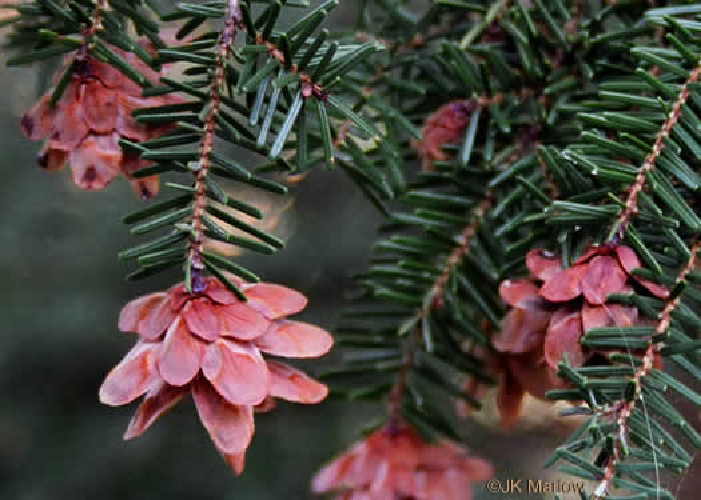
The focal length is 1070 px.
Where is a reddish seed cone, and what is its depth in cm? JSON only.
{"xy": [215, 359], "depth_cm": 14.7}
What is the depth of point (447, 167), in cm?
18.7
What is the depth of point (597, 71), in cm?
17.7
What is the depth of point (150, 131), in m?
0.161
